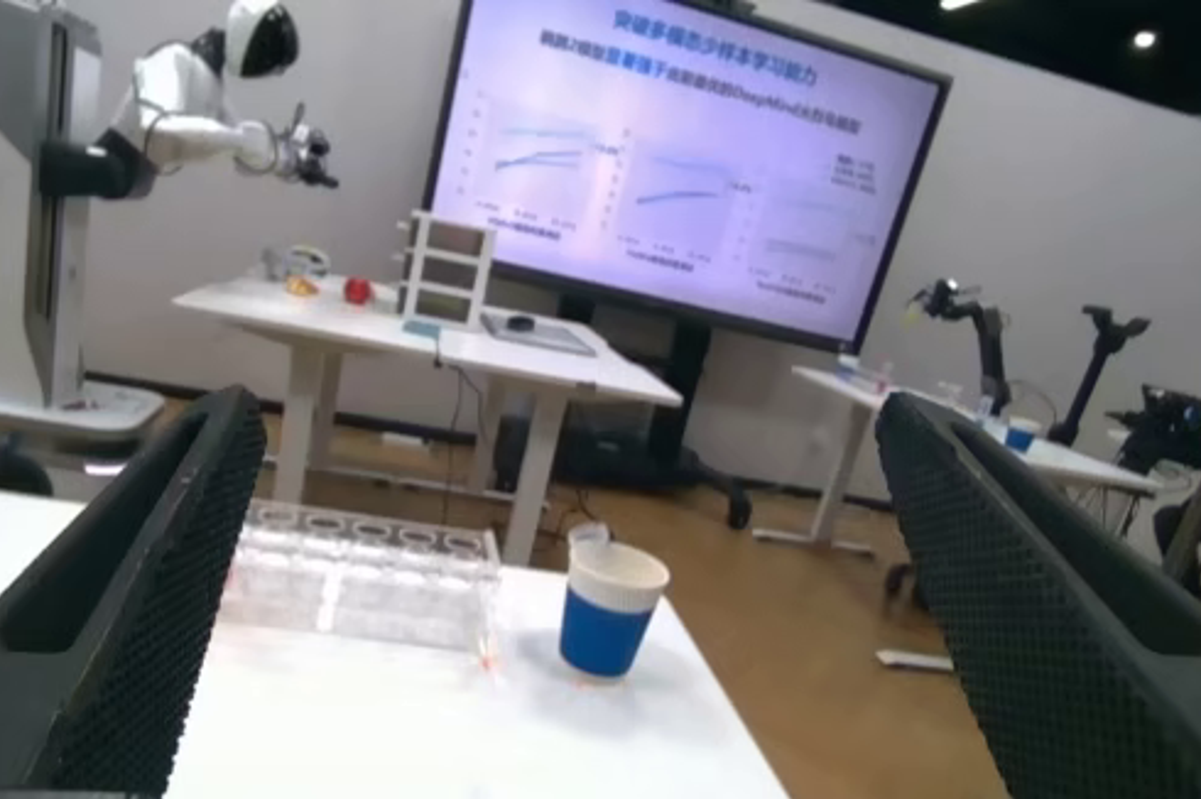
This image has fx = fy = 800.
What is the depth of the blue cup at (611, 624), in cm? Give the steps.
Actual span ≈ 10.7 cm
Endpoints: (604, 678), (623, 544)
Span in pixels = √((623 - 604)² + (678 - 544)²) = 135 px
Distance = focal length × actual span / span in pixels = 800 × 10.7 / 135 = 63.4 cm
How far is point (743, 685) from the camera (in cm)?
210.9
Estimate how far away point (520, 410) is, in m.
3.390
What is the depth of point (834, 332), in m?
3.383
